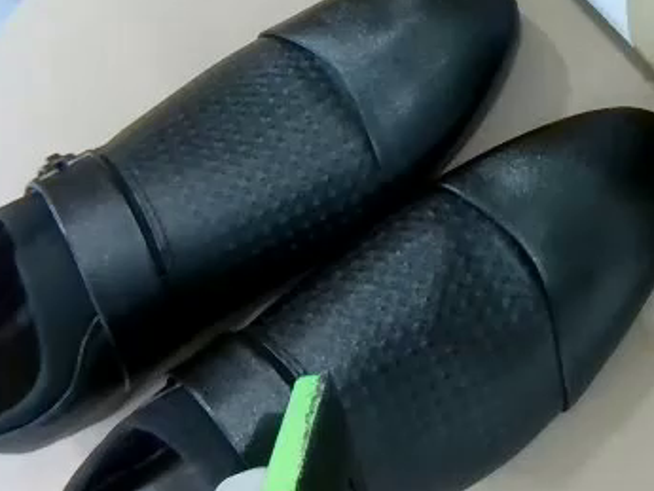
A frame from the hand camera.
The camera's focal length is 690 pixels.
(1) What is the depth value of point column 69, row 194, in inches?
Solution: Around 8 inches.
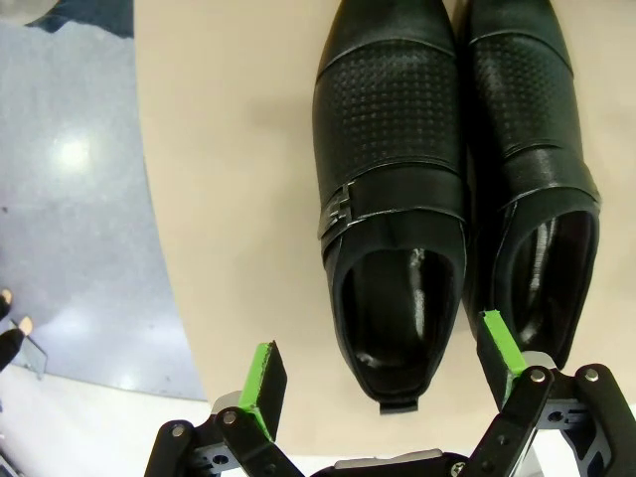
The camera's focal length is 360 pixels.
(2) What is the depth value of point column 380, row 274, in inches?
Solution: Around 9 inches.
